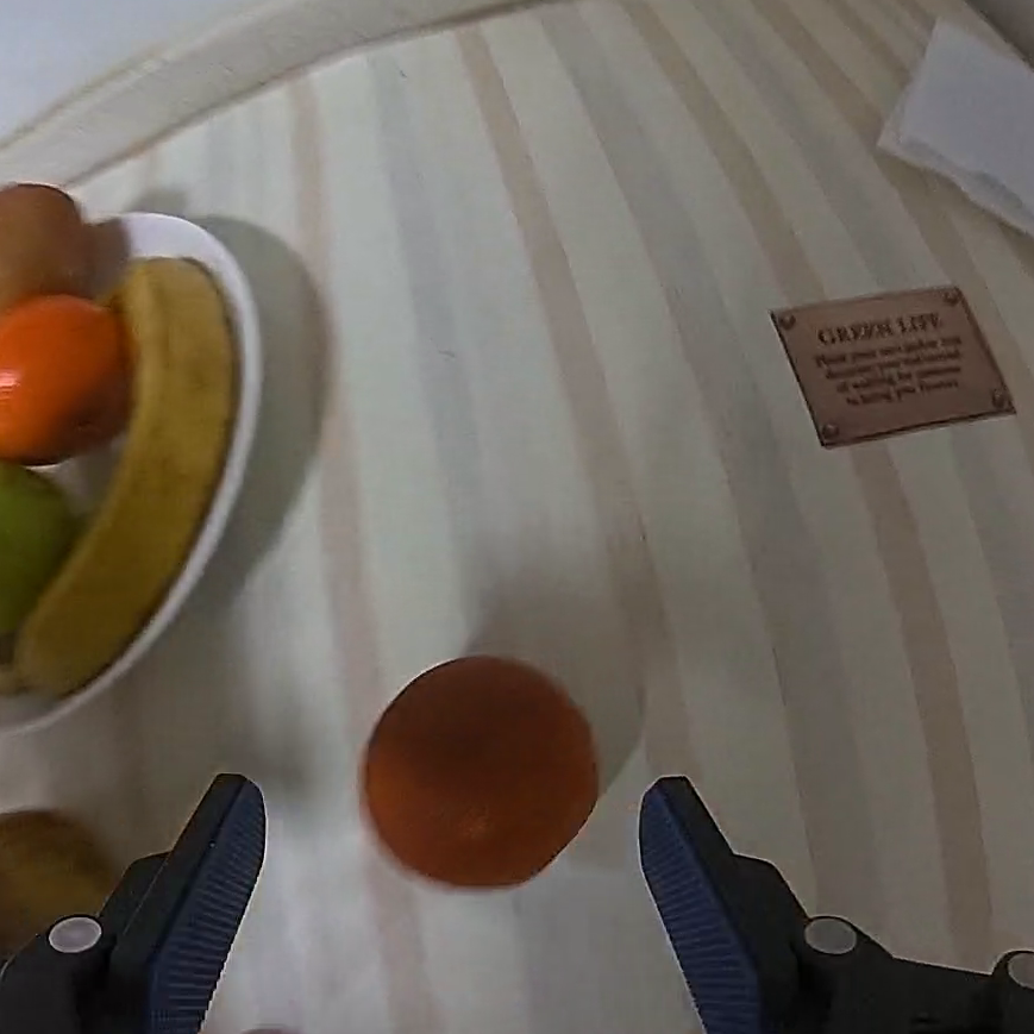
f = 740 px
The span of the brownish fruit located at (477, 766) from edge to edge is 51 millimetres.
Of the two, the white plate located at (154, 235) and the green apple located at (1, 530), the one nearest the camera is the green apple.
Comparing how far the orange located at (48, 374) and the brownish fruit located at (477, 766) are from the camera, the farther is the orange.
